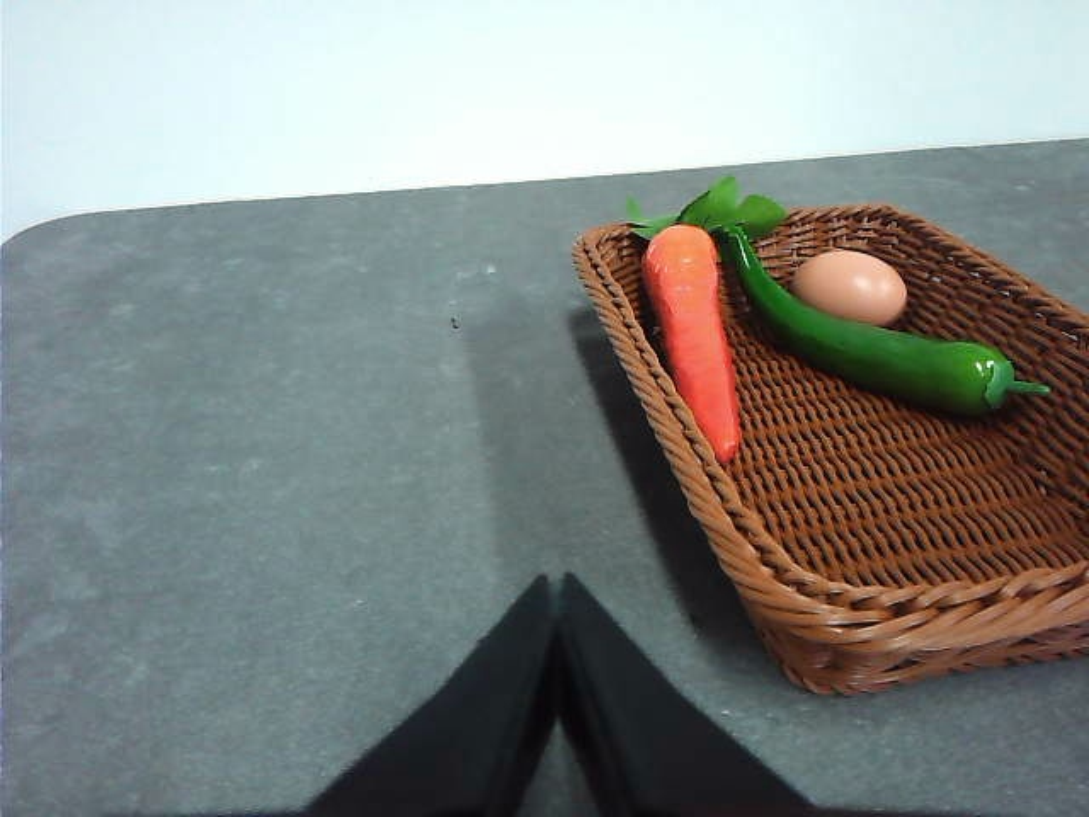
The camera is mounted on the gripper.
What is the depth value of the pinkish-tan egg?
405 mm

Looking at the picture, what's the actual width of the pinkish-tan egg?
58 mm

What is the depth value of the red-orange carrot?
357 mm

How far does the camera sit from the glossy green pepper?
371 mm

